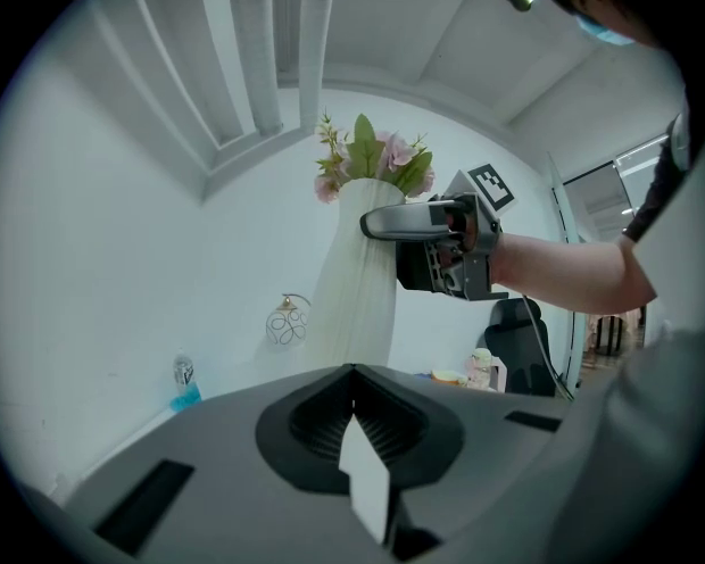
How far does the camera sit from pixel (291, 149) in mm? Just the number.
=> 697
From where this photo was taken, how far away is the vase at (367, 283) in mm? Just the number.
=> 147
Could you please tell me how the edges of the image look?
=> Curved and dark, with fisheye distortion
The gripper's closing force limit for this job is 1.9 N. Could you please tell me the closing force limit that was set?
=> 1.9 N
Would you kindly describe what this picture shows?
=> A fisheye view shows a person's arm with a hand-held gripper at a tall white vase of pink flowers and green leaves, in a white-walled room with another gripper in the foreground.
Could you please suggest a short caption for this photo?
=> Gripper holding a flower vase
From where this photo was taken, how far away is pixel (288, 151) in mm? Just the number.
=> 692
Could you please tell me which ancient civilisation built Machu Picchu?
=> The Inca
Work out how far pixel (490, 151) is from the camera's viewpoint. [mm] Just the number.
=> 990
